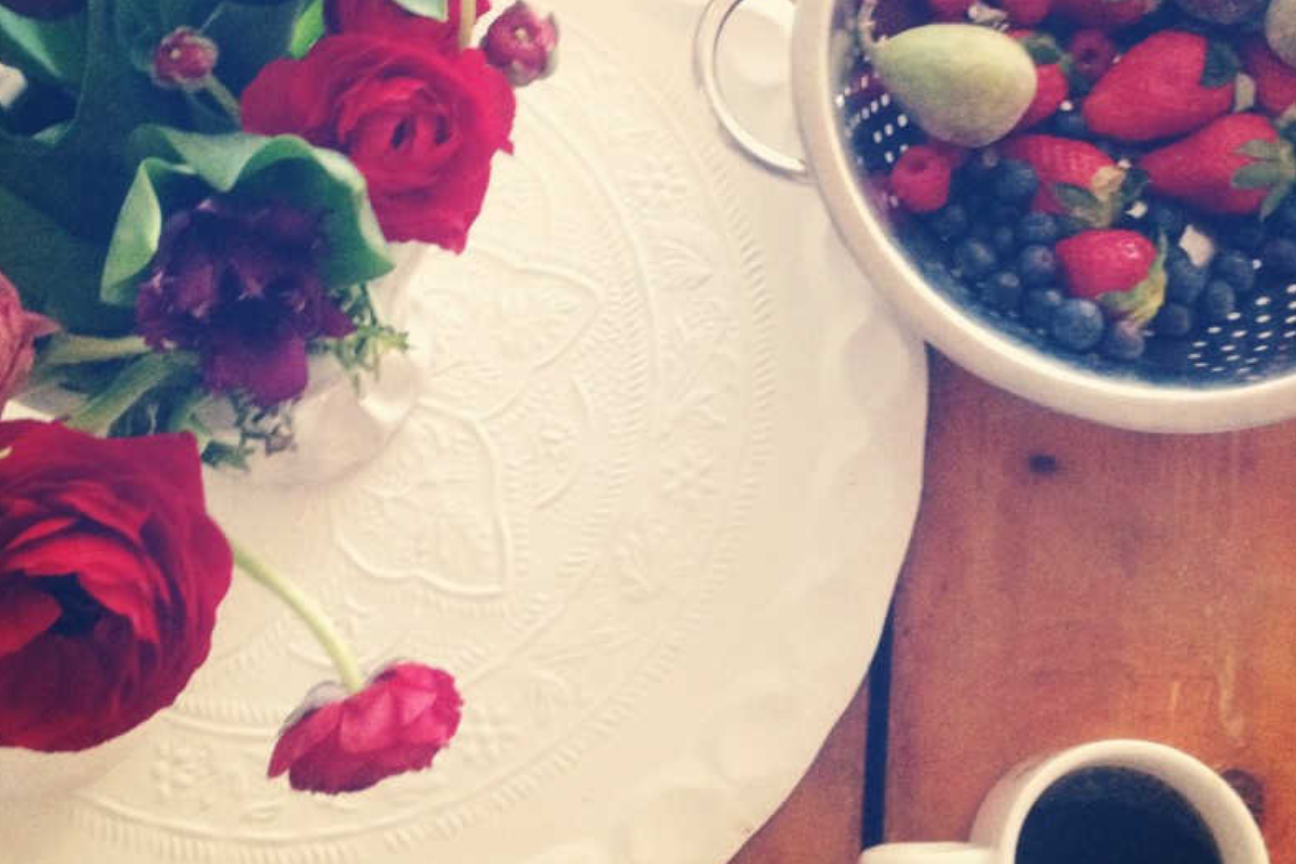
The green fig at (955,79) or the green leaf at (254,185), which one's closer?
The green leaf.

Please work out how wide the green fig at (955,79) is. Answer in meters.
0.040 m.

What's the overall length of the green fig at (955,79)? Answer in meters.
0.058 m.

